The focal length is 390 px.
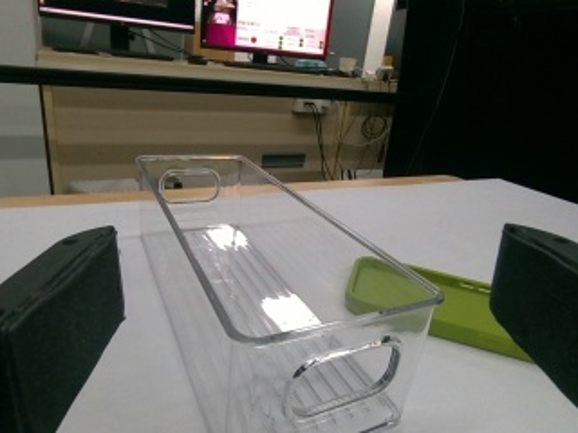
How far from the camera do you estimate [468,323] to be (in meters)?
0.286

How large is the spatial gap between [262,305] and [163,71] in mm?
1265

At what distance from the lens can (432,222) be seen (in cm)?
48.2

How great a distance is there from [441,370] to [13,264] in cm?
31.5

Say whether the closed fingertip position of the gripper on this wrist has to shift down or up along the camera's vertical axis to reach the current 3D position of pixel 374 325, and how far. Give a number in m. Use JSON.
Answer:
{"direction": "down", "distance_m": 0.037}

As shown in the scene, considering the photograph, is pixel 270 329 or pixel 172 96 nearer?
pixel 270 329

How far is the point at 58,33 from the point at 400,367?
2.168m

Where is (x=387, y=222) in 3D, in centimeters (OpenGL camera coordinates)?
(11.4, -0.8, -46.5)

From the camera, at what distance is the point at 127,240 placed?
348 mm

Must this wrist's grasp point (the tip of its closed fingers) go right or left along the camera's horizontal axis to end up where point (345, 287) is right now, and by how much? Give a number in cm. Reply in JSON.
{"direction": "right", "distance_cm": 3.1}

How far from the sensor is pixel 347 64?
6.931 feet

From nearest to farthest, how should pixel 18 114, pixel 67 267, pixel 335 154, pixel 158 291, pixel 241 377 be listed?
1. pixel 67 267
2. pixel 241 377
3. pixel 158 291
4. pixel 18 114
5. pixel 335 154

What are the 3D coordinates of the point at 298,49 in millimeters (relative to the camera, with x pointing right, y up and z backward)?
(46, 816, -1916)

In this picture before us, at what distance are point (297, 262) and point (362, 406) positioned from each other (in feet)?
0.403

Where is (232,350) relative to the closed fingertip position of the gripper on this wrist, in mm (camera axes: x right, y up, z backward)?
(-22, -40, -21)

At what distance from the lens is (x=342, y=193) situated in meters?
0.547

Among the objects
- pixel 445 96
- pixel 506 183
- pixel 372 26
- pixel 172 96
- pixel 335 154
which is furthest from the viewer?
pixel 372 26

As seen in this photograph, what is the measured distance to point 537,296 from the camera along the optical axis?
82mm

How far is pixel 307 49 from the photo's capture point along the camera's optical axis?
6.334ft

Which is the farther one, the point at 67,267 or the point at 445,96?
the point at 445,96

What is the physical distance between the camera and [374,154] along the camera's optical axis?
6.506 ft

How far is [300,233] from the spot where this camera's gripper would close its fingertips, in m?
0.166

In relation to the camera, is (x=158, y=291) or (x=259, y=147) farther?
(x=259, y=147)

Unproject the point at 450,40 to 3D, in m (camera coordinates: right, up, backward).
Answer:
(0.593, 0.649, -1.474)

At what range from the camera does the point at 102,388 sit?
7.88 inches

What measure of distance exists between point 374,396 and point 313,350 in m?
0.054

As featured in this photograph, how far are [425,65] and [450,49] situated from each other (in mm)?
104
